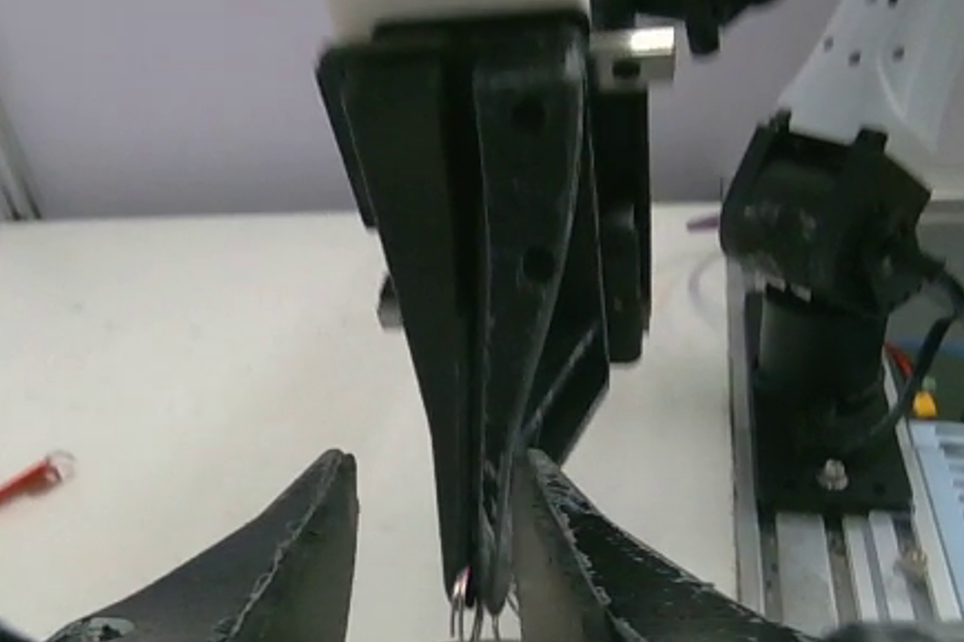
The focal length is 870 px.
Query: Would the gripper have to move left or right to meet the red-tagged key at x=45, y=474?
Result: Left.
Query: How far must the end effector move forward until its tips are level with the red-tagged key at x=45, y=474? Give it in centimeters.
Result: 19.3 centimeters.
